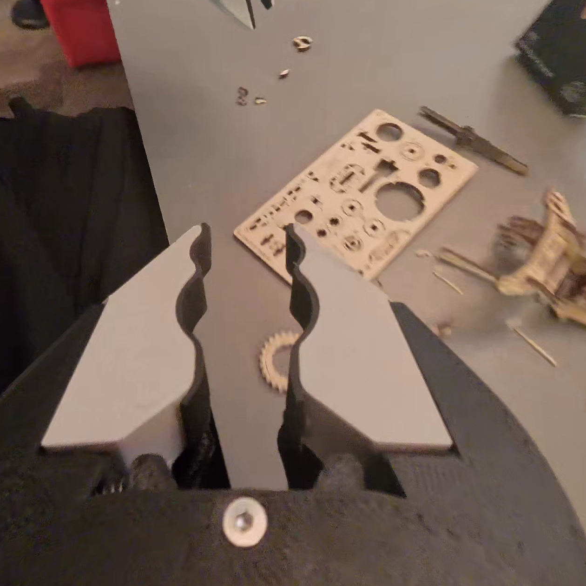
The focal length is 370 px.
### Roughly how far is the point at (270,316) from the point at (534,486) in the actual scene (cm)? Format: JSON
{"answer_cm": 18.1}

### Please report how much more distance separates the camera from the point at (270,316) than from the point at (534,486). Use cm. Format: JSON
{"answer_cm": 17.2}

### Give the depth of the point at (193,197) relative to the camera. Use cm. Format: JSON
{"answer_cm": 26.8}

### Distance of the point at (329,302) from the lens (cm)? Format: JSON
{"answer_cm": 9.6}

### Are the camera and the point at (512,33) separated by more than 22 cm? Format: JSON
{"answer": true}

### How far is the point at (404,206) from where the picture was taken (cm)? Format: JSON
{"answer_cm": 28.0}

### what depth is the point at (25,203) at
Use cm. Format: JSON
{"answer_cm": 24.9}

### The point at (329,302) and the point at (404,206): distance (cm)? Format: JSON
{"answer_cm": 20.7}

